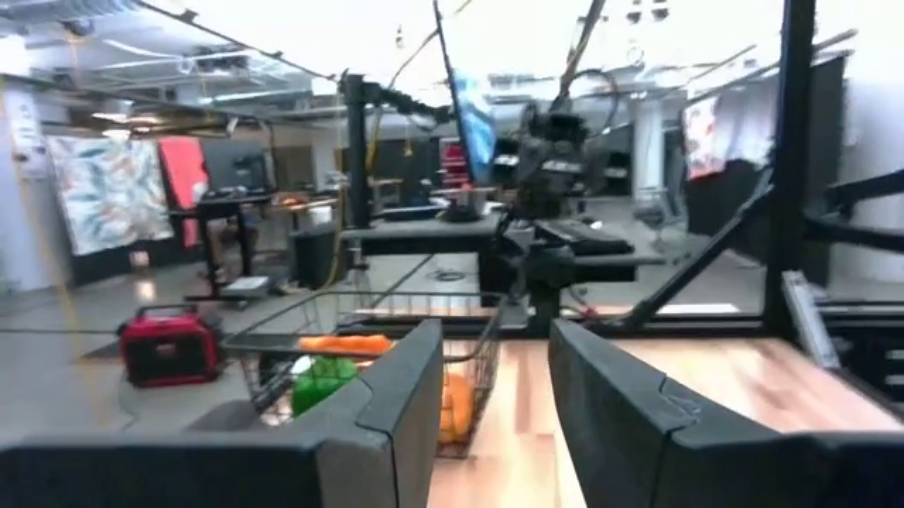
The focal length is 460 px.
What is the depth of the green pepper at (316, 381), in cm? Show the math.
Actual size: about 7.2 cm
Endpoints: (292, 399), (348, 359)
Apparent size = sqrt((348 - 292)^2 + (399 - 359)^2) = 69 px
Depth = focal length * actual size / apparent size = 460 * 7.2 / 69 = 48.0 cm
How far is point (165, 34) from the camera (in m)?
4.261
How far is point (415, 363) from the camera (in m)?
0.080
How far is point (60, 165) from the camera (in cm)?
356.9
